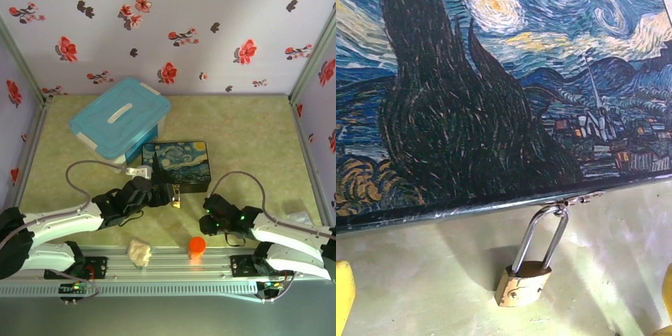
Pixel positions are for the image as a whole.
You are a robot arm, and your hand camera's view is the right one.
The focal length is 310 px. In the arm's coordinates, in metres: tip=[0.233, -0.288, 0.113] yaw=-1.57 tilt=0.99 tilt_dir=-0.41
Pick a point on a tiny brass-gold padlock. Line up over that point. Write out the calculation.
Tiny brass-gold padlock: pixel (523, 283)
Spot straight below the gripper: (415, 266)
Offset right in the picture ≈ 0.058 m
Offset up in the picture ≈ -0.008 m
Picture right, in the arm's axes = (cos(yaw), sin(yaw)) = (cos(-1.57), sin(-1.57)) = (0.001, -1.000)
Picture up, in the arm's axes = (-sin(yaw), cos(yaw)) = (1.000, 0.001)
Move = offset right × picture right + offset up × picture up = 0.058 × (0.001, -1.000) + (-0.008) × (1.000, 0.001) = (-0.008, -0.058) m
Target = tip + move = (0.233, -0.288) + (-0.008, -0.058) = (0.225, -0.346) m
Length of the move = √((-0.008)² + (-0.058)²) = 0.059 m
Lined up before the move (within 0.02 m)? 0.059 ≥ 0.02, so no
